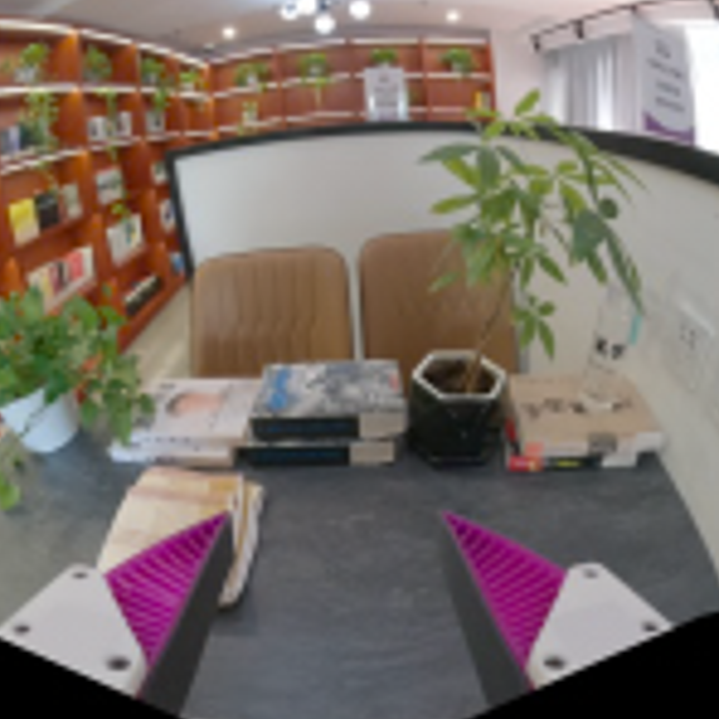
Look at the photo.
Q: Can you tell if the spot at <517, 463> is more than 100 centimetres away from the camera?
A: No.
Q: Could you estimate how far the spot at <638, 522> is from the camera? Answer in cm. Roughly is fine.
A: 43
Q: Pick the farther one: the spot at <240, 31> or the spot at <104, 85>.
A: spot at <240, 31>
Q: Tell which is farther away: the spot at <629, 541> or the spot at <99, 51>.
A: spot at <99, 51>
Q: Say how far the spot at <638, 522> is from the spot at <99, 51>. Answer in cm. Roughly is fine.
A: 373
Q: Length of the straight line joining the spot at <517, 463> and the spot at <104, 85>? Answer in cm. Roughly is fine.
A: 306
